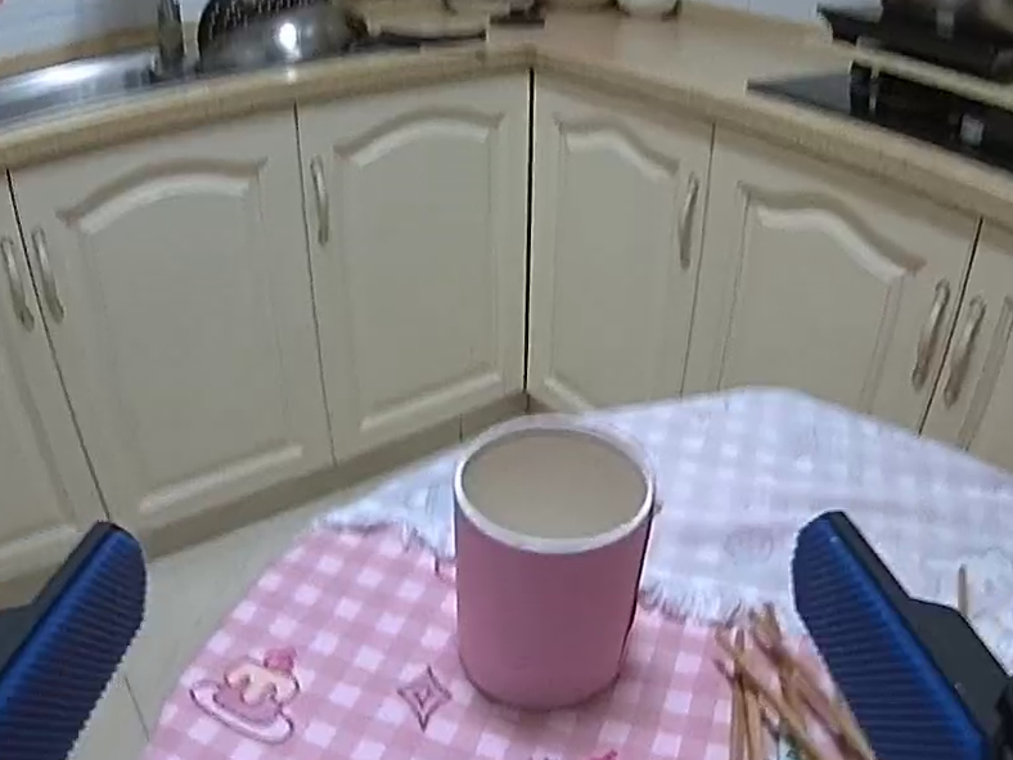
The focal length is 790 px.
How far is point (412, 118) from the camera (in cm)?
124.2
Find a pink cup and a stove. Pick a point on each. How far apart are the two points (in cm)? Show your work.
Pink cup: at (555, 500), depth ~ 34.3 cm
Stove: at (897, 106), depth ~ 96.3 cm
Gap across the image ~ 66.7 cm
Depth gap = 96.3 - 34.3 = 62.0 cm
Total distance = sqrt(gap across the image**2 + depth gap**2) = sqrt(66.7**2 + 62.0**2) = 91.1 cm
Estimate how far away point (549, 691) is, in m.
0.319
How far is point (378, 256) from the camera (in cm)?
131.2
